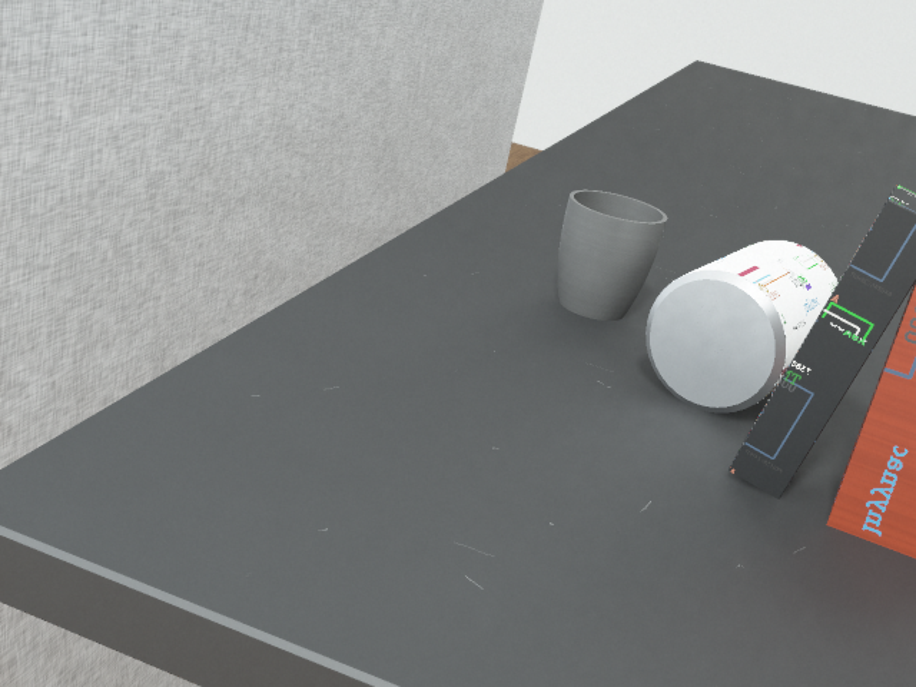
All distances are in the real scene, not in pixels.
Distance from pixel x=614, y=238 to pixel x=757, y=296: 0.121m
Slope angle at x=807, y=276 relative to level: 33°
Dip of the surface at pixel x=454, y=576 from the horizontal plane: 0°
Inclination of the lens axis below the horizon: 22°
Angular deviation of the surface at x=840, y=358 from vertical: 0°
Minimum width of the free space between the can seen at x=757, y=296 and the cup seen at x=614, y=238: 0.037m
